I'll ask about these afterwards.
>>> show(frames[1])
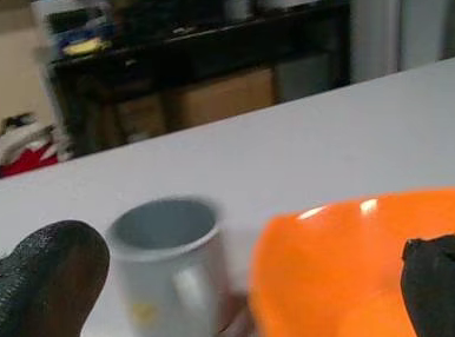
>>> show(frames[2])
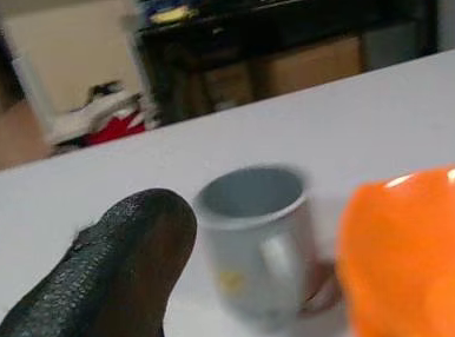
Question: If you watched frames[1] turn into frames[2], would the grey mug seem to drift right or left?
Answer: right

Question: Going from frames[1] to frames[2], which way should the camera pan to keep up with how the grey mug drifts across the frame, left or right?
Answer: right

